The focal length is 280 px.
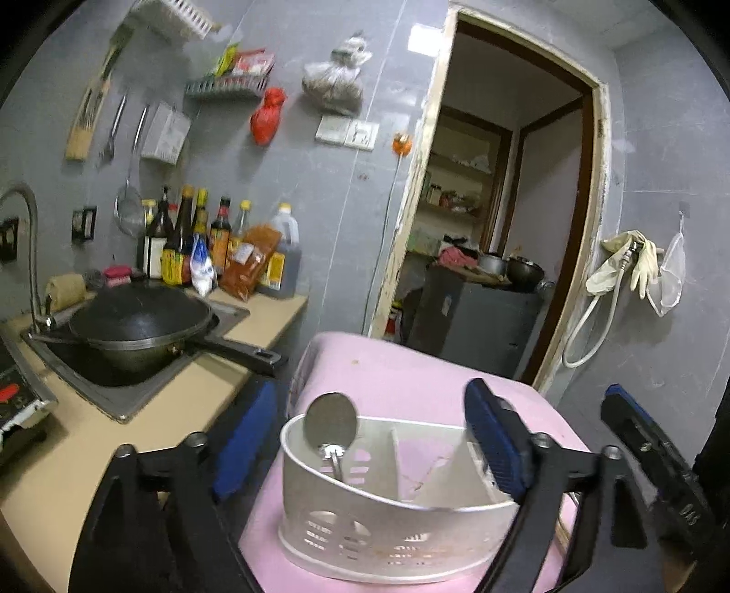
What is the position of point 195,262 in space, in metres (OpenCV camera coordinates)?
(-0.430, -0.114, 0.605)

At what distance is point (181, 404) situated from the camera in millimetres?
271

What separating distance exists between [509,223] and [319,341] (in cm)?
178.9

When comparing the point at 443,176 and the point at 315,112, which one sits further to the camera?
the point at 443,176

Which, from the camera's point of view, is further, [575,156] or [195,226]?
[575,156]

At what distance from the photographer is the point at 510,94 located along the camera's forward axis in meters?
1.442

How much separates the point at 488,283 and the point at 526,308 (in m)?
0.260

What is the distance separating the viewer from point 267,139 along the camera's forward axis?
0.663 m

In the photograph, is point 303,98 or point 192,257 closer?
point 192,257

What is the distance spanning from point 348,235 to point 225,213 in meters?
0.376

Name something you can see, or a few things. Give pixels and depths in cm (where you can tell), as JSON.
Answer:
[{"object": "curved steel faucet", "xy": [33, 251]}, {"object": "sink", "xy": [114, 392]}, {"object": "red bag", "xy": [267, 116], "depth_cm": 61.6}, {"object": "open doorway", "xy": [502, 205], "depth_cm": 185.2}, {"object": "clear bag", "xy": [335, 79]}, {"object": "holder", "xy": [388, 515], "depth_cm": 11.1}]

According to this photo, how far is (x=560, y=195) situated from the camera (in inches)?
45.80

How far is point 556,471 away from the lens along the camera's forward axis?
53 mm

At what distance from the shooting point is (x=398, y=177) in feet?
2.439

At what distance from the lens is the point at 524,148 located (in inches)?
62.12

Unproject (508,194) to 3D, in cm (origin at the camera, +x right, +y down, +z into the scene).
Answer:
(107.3, -85.5, 178.9)

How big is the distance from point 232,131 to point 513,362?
1.605 meters

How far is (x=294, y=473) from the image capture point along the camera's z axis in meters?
0.121
